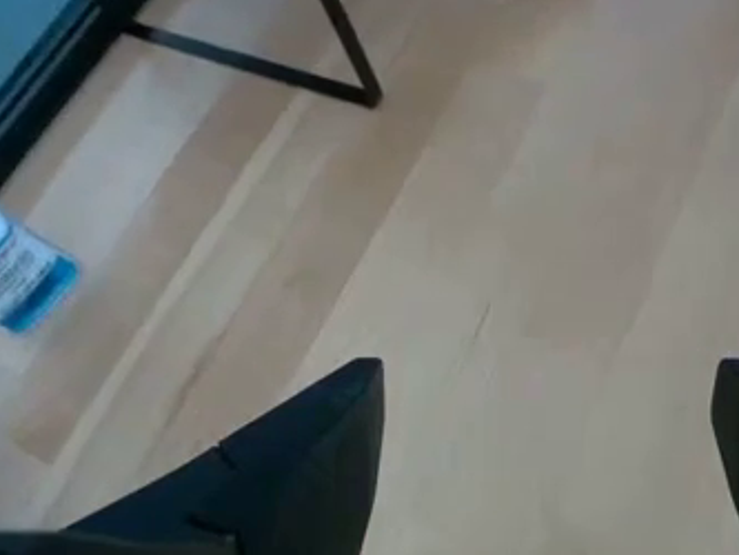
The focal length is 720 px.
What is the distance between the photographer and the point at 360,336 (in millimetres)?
361

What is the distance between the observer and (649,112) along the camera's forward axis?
0.36 m

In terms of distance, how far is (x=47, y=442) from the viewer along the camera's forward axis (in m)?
0.39

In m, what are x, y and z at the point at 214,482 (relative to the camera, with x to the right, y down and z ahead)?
(-0.014, 0.020, 0.072)

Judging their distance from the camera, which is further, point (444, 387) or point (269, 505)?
point (444, 387)

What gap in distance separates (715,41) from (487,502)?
0.27m

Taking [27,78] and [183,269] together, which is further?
[27,78]

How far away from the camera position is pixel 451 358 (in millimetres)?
341

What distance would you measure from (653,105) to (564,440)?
18.4 centimetres

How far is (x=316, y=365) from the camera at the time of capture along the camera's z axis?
1.188 feet

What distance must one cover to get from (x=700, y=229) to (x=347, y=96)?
0.21 m

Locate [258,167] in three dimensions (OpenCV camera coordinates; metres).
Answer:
(-0.061, -0.063, 0.425)

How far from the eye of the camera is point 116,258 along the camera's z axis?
1.405 feet

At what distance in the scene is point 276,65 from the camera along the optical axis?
1.487 ft

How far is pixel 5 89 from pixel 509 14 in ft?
1.04

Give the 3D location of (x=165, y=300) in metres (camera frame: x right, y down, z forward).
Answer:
(-0.107, 0.012, 0.406)

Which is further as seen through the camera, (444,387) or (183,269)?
(183,269)

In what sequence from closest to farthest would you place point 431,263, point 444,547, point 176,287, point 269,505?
1. point 269,505
2. point 444,547
3. point 431,263
4. point 176,287

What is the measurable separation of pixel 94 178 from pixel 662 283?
0.34 metres

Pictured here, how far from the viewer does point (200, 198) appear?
1.405 ft

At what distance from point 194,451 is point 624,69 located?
11.76 inches

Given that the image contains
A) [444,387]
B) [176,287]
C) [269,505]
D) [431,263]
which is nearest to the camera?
[269,505]

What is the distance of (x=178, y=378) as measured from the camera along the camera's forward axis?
0.38m
